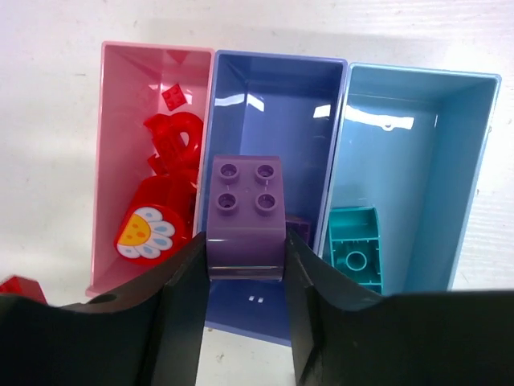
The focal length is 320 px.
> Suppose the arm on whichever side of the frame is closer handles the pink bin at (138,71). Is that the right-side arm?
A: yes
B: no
B
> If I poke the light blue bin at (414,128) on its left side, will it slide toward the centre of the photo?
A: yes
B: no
B
